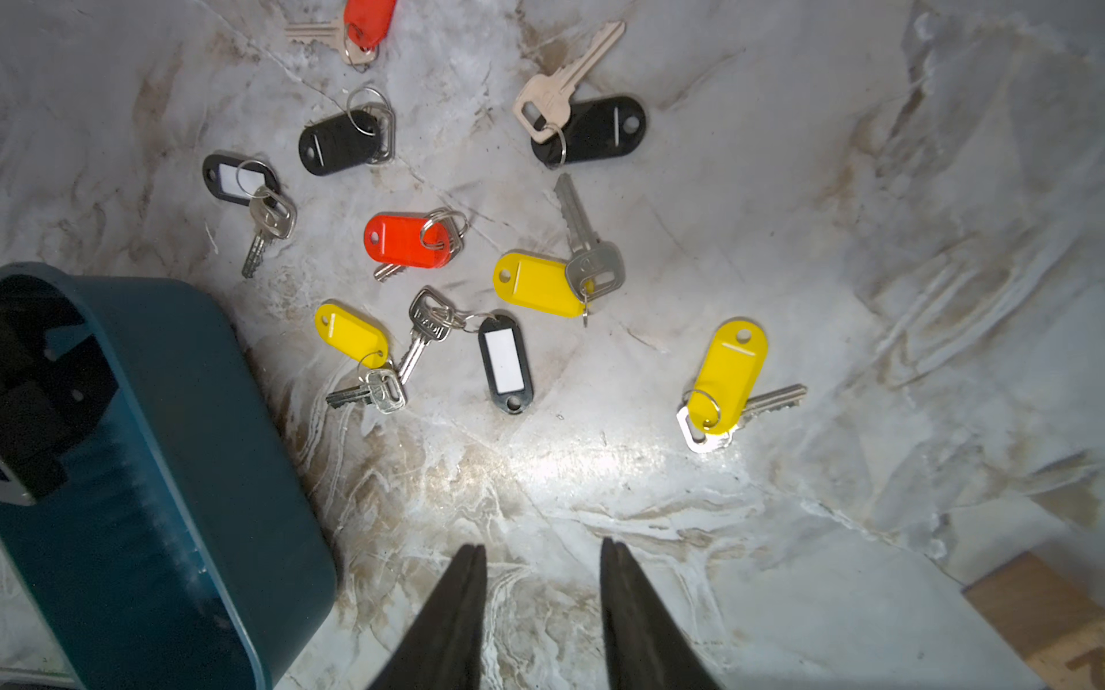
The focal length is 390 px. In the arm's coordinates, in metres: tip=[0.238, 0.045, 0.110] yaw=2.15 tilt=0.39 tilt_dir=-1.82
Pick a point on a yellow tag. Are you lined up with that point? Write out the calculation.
Yellow tag: pixel (531, 283)
Where the gripper would land: (601, 417)
Gap right in the image ≈ -0.034 m
Gap up in the image ≈ 0.060 m
Image right, in the arm's axes = (cos(yaw), sin(yaw)) = (cos(2.15), sin(2.15)) = (-0.547, 0.837)
Image up, in the arm's axes = (-sin(yaw), cos(yaw)) = (-0.837, -0.547)
Move = gap right × image right + gap up × image up = -0.034 × (-0.547, 0.837) + 0.060 × (-0.837, -0.547) = (-0.032, -0.061) m
Goal = tip + move = (0.238, 0.045) + (-0.032, -0.061) = (0.206, -0.016) m
Distance to move = √((-0.032)² + (-0.061)²) = 0.069 m
Lined up (within 0.02 m)? 0.069 ≥ 0.02, so no
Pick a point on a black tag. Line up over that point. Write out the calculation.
Black tag: pixel (500, 334)
Where the gripper would land: (601, 417)
Gap right in the image ≈ -0.050 m
Gap up in the image ≈ 0.037 m
Image right, in the arm's axes = (cos(yaw), sin(yaw)) = (cos(2.15), sin(2.15)) = (-0.547, 0.837)
Image up, in the arm's axes = (-sin(yaw), cos(yaw)) = (-0.837, -0.547)
Move = gap right × image right + gap up × image up = -0.050 × (-0.547, 0.837) + 0.037 × (-0.837, -0.547) = (-0.004, -0.062) m
Goal = tip + move = (0.238, 0.045) + (-0.004, -0.062) = (0.234, -0.017) m
Distance to move = √((-0.004)² + (-0.062)²) = 0.062 m
Already lined up (within 0.02 m)? 0.062 ≥ 0.02, so no
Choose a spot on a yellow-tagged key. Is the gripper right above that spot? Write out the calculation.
Yellow-tagged key: pixel (347, 332)
Where the gripper would land: (601, 417)
Gap right in the image ≈ -0.138 m
Gap up in the image ≈ 0.034 m
Image right, in the arm's axes = (cos(yaw), sin(yaw)) = (cos(2.15), sin(2.15)) = (-0.547, 0.837)
Image up, in the arm's axes = (-sin(yaw), cos(yaw)) = (-0.837, -0.547)
Move = gap right × image right + gap up × image up = -0.138 × (-0.547, 0.837) + 0.034 × (-0.837, -0.547) = (0.047, -0.134) m
Goal = tip + move = (0.238, 0.045) + (0.047, -0.134) = (0.285, -0.089) m
Distance to move = √(0.047² + (-0.134)²) = 0.142 m
Lined up (within 0.02 m)? 0.142 ≥ 0.02, so no
